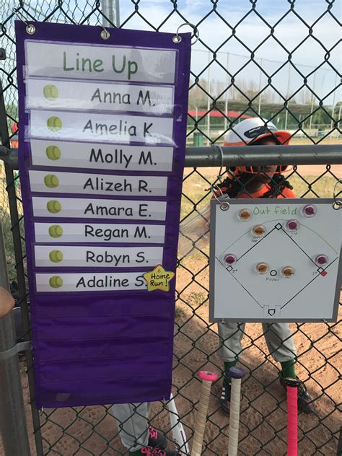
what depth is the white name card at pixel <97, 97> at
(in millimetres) Approx. 1010 mm
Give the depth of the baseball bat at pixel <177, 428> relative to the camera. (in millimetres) Approx. 1405 mm
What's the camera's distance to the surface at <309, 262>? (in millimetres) Approx. 1146 mm
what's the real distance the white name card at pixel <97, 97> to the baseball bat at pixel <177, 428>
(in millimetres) Approx. 802 mm
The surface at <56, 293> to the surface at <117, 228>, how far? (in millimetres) Approx. 161 mm
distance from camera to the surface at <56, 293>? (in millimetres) Approx. 1083 mm
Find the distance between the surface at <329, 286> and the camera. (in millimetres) Approx. 1165 mm
